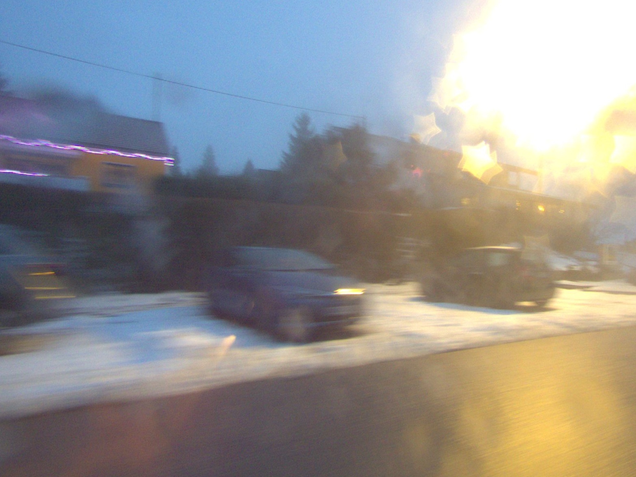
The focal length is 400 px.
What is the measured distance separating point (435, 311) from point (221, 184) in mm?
7127

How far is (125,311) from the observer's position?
27.4ft

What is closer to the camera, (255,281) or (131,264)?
(255,281)

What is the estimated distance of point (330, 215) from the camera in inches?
487

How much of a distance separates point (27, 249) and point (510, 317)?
312 inches

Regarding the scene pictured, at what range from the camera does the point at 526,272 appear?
8890 mm

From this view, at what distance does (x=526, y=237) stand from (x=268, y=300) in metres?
19.8

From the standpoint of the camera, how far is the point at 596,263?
19.2 m

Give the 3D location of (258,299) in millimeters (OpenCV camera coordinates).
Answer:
(-954, 946, 6483)

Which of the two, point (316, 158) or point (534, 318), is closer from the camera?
point (534, 318)

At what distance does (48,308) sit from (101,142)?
764 inches

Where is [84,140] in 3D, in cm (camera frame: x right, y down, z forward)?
(-1232, -497, 2191)

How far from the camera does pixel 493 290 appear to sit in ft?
30.4

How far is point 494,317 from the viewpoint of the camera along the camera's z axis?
24.0 ft

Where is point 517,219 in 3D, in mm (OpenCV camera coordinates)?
(11835, -1112, 22997)

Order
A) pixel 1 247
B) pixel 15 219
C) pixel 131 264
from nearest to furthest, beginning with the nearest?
pixel 1 247 → pixel 15 219 → pixel 131 264

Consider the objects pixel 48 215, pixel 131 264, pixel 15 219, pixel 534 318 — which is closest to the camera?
pixel 534 318

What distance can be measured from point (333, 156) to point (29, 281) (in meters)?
14.4

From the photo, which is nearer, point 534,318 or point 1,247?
point 1,247

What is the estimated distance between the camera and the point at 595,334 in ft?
22.5

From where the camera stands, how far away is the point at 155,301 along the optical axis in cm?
935

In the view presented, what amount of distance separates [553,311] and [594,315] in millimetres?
722

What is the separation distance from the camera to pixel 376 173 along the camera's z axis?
17938 mm
